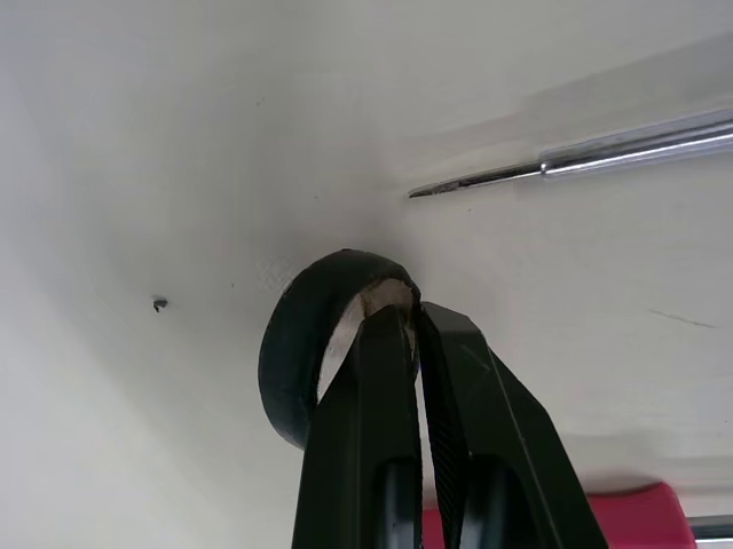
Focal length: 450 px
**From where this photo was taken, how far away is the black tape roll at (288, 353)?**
about 7.9 centimeters

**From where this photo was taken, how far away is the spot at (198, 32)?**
about 8.7 centimeters

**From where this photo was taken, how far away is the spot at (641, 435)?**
about 11.0 centimeters

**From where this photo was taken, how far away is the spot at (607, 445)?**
about 11.4 centimeters

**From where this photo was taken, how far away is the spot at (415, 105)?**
about 8.4 centimeters

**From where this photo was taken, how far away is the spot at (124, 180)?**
about 10.8 centimeters

